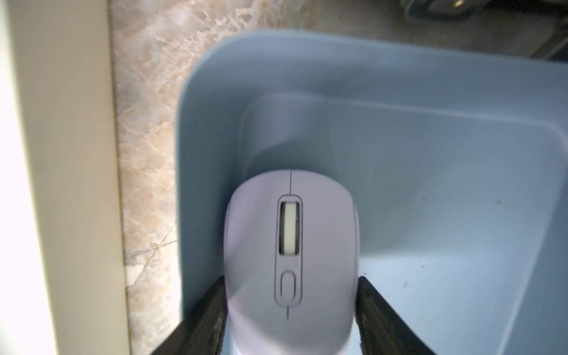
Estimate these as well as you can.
<question>Compute the depth of the spot at pixel (519, 187) in camera coordinates.
[a] 10.3 centimetres
[b] 19.9 centimetres</question>
<answer>a</answer>
<question>Please tell me the depth of the spot at pixel (256, 294) as seen from the camera.
[a] 7.8 centimetres
[b] 14.5 centimetres</question>
<answer>a</answer>
<question>Could you estimate how far the spot at pixel (279, 185) is from the camera?
[a] 8.2 centimetres
[b] 17.8 centimetres
[c] 3.8 centimetres
[d] 38.7 centimetres</question>
<answer>a</answer>
<question>The spot at pixel (100, 71) — depth?
[a] 8.5 centimetres
[b] 14.9 centimetres</question>
<answer>a</answer>
<question>I'd like the distance from the camera to the spot at pixel (321, 293).
[a] 10.8 centimetres
[b] 7.7 centimetres
[c] 15.2 centimetres
[d] 5.4 centimetres</question>
<answer>b</answer>
<question>Checking: how far is the spot at pixel (499, 322) from my camera right now?
[a] 11.9 centimetres
[b] 50.6 centimetres
[c] 24.6 centimetres
[d] 104.2 centimetres</question>
<answer>a</answer>
